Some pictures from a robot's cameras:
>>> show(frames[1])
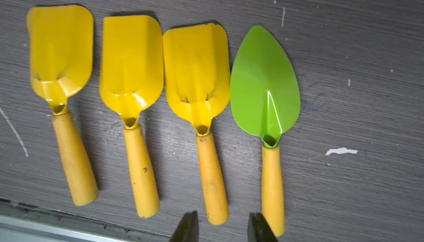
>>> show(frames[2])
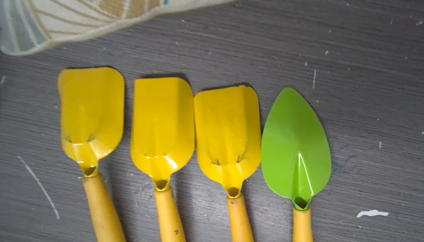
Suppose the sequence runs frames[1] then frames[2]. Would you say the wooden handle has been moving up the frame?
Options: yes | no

no

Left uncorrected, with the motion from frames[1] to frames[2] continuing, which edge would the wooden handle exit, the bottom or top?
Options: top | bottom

bottom

